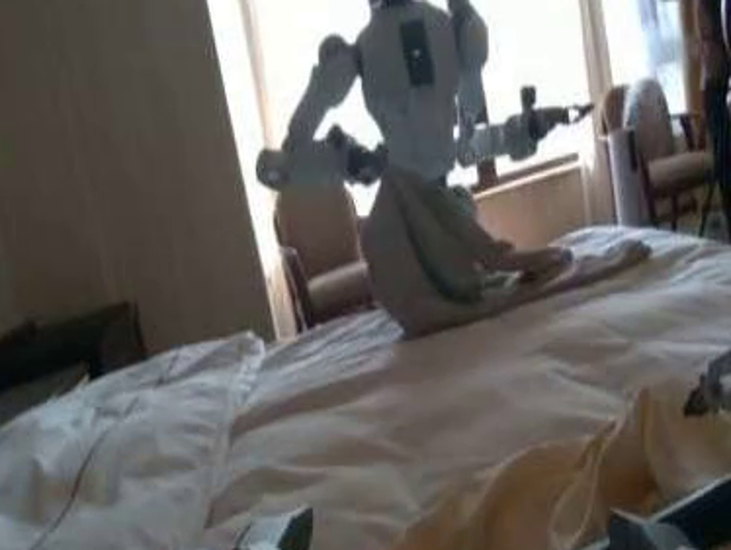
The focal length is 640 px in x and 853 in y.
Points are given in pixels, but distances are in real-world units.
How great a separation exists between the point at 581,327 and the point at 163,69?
9.232 ft

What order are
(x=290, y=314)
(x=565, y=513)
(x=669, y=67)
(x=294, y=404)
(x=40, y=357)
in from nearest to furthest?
(x=565, y=513) → (x=294, y=404) → (x=40, y=357) → (x=290, y=314) → (x=669, y=67)

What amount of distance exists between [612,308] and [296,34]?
3728mm

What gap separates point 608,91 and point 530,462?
417.9 centimetres

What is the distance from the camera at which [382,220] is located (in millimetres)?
1379

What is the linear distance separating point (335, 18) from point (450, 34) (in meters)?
2.63

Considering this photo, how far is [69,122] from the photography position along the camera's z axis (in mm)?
3253

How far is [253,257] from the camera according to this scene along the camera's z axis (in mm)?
3415

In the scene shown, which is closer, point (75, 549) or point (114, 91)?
point (75, 549)

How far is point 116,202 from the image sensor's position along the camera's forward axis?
3.30 meters

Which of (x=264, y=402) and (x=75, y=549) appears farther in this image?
(x=264, y=402)

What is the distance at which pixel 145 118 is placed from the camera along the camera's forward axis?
3327mm

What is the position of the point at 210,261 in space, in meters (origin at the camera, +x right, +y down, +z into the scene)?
(-0.787, -0.049, 3.375)

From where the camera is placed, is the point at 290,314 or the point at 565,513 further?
the point at 290,314

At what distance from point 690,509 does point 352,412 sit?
1.946 feet

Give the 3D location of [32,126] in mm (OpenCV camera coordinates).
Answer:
(-1568, -524, 3212)

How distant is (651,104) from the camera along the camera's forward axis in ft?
12.90

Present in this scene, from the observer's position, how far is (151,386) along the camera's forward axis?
1341 mm

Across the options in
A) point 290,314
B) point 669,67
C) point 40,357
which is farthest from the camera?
point 669,67

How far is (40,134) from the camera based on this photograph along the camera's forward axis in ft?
10.57

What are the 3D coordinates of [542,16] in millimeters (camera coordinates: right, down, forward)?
(1333, -1449, 4719)

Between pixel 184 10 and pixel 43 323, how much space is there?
4.404 feet

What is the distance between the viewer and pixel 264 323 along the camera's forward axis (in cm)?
341.7
